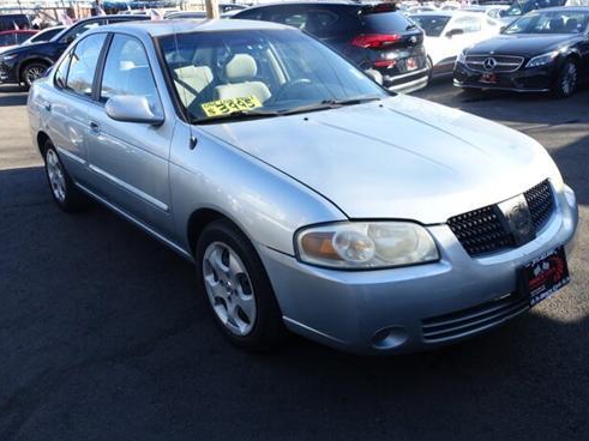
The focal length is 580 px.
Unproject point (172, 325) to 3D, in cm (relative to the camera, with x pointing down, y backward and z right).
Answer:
(60, -338, -71)

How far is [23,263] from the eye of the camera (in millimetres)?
4307

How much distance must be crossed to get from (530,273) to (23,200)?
487 centimetres

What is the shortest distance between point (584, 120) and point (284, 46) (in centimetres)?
551

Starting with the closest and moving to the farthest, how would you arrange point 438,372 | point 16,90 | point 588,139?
point 438,372 < point 588,139 < point 16,90

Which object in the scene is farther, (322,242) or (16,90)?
(16,90)

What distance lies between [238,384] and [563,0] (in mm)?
16601

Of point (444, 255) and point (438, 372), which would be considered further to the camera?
point (438, 372)

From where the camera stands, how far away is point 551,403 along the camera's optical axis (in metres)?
2.58

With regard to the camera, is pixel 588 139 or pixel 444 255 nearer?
pixel 444 255

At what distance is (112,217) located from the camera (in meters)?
5.15

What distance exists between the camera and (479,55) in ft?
31.3

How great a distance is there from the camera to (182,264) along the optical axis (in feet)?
13.6

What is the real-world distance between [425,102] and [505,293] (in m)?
1.76

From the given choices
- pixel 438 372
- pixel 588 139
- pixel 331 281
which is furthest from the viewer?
pixel 588 139

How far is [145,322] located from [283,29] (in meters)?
2.25

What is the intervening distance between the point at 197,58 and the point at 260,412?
2.15 meters

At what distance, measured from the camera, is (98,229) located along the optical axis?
489cm

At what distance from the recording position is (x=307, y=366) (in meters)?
2.94

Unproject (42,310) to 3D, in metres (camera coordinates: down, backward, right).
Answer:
(0.56, -3.61, -1.55)

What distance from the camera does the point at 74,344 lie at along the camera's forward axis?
323 centimetres

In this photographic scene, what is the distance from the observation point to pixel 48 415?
2.68m

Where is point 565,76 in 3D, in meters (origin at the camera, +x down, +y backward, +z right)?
(-2.31, -9.22, 4.33)
